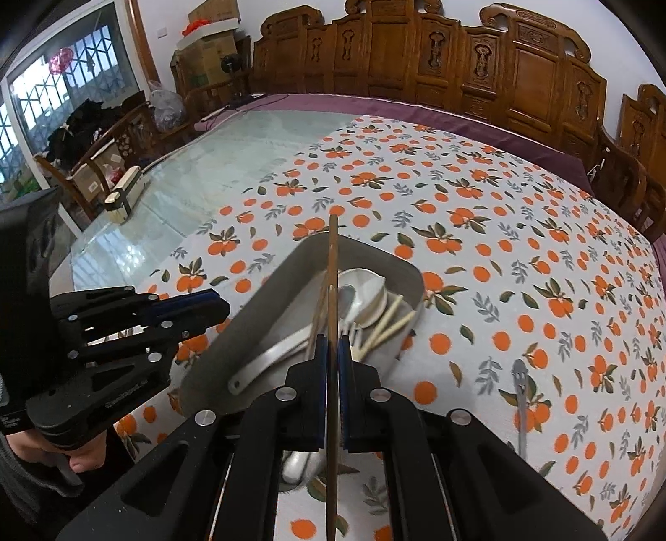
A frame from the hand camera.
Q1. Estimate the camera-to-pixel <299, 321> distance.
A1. I'd say 250 mm.

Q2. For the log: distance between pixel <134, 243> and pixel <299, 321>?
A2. About 402 mm, straight-line.

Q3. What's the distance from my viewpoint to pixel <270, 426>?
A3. I'd say 63 mm.

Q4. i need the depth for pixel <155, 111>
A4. Roughly 1214 mm from the viewpoint.

